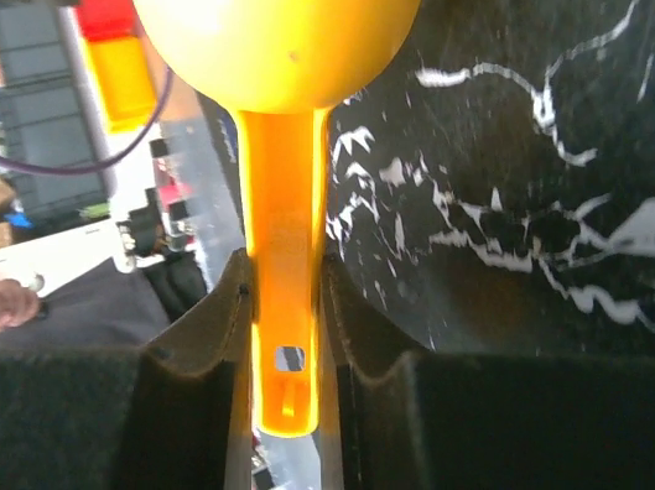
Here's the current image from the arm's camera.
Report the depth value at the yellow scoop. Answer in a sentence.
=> From the lens, the yellow scoop is about 76 mm away.
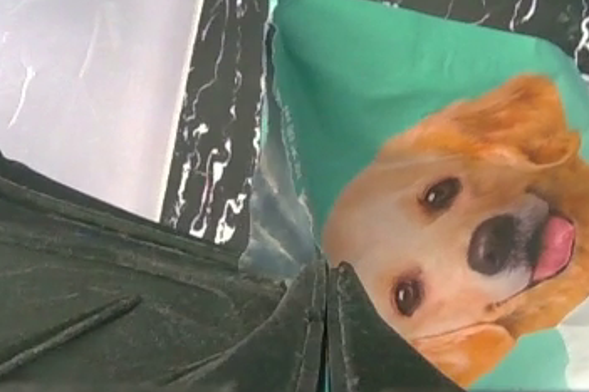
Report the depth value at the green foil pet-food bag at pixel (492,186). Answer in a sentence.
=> From the lens, the green foil pet-food bag is about 203 mm away.
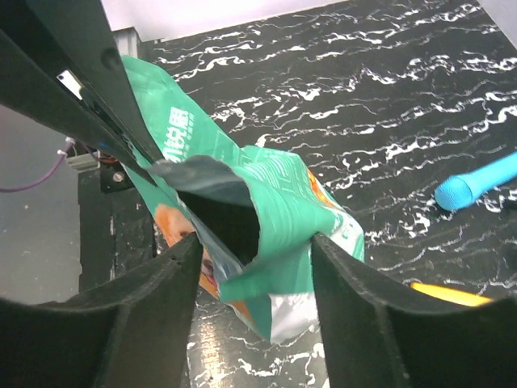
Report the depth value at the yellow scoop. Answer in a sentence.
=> From the lens, the yellow scoop is about 406 mm away.
